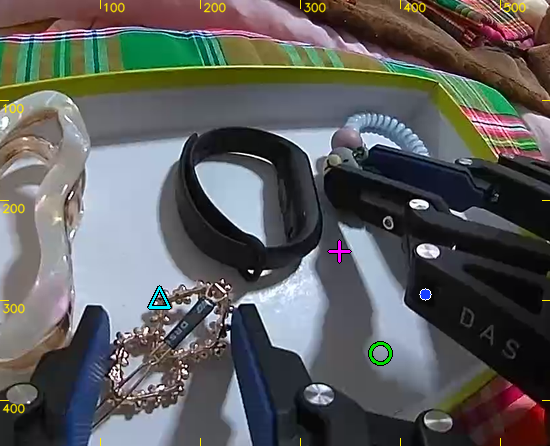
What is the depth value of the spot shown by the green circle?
Roughly 6.0 in.
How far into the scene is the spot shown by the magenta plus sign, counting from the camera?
Roughly 6.7 in from the viewpoint.
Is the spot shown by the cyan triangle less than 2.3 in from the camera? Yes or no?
no
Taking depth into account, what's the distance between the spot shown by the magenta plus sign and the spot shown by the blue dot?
That's roughly 2.5 in.
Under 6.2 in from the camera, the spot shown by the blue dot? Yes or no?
yes
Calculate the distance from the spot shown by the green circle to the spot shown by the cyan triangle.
My estimate is 3.4 in.
